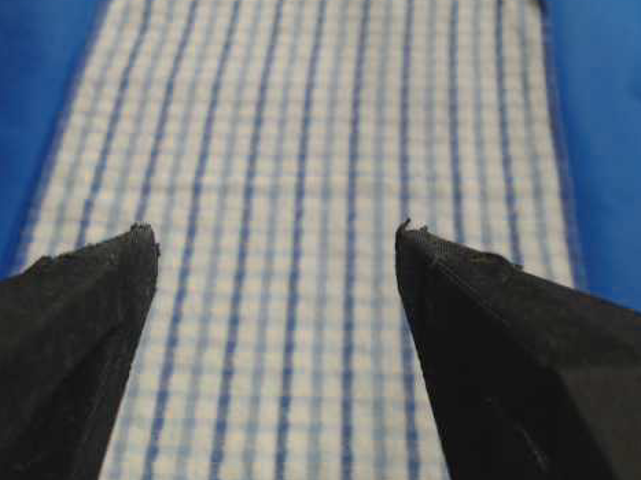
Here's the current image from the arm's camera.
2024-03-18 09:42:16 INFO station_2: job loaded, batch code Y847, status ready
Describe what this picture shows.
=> A checked and striped cloth lies on a blue surface, seen between the two dark fingers of a gripper.
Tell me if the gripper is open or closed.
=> The gripper is open.
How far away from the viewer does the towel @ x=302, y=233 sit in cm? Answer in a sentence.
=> The distance from the camera to the towel @ x=302, y=233 is 42.9 centimeters.
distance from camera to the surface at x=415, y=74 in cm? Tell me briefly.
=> The depth of the surface at x=415, y=74 is 50.6 centimeters.
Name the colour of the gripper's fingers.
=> They are black.
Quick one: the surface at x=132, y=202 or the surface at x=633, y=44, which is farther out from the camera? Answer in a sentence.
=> Depth comparison of the surface at x=633, y=44 and the surface at x=132, y=202: the farther is the surface at x=633, y=44.
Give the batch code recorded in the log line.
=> Y847
